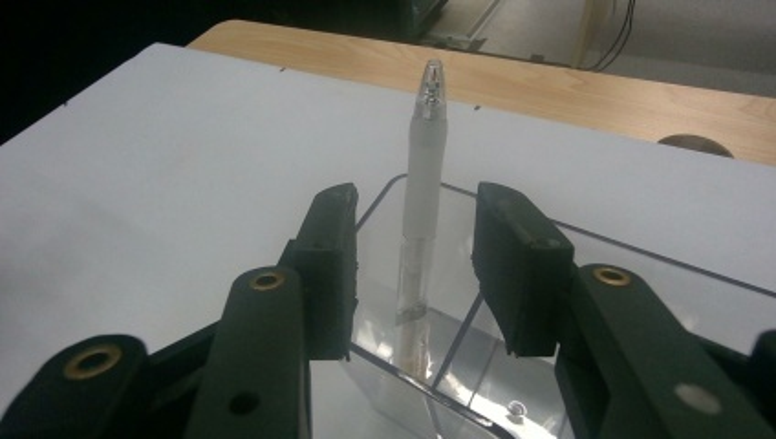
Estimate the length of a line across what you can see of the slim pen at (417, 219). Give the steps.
True span ≈ 1.1 cm
Edge pixels: (404, 218), (437, 221)
Span in the image = sqrt((437 - 404)^2 + (221 - 218)^2) = 33 px
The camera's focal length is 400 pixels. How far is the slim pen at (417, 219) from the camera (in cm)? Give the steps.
Distance = focal length * true span / span in the image = 400 * 1.1 / 33 = 13.3 cm
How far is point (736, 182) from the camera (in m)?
0.24
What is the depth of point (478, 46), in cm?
162.9
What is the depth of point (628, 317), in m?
0.06
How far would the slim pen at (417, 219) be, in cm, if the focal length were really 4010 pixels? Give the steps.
Distance = focal length * true span / span in the image = 4010 * 1.1 / 33 = 133.7 cm
